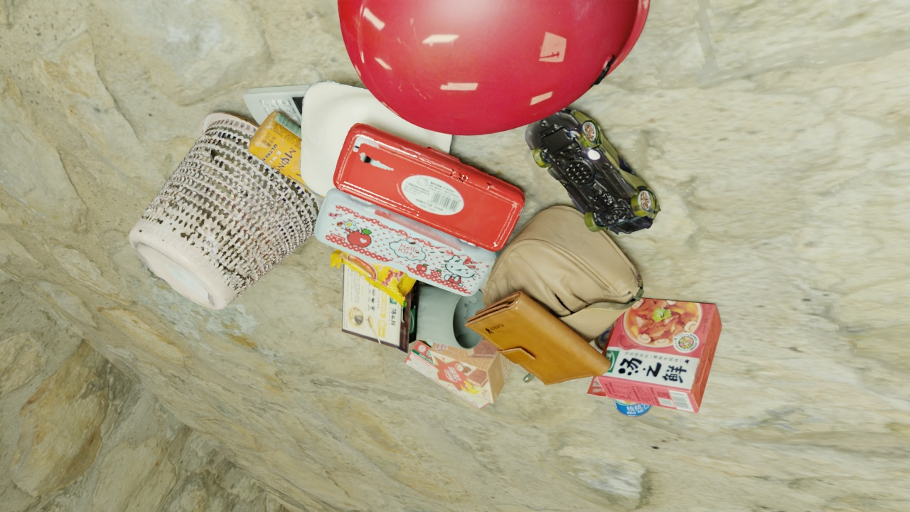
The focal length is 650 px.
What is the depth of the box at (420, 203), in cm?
70.7
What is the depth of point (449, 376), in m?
1.083
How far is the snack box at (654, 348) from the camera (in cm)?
71.8
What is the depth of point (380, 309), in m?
0.851
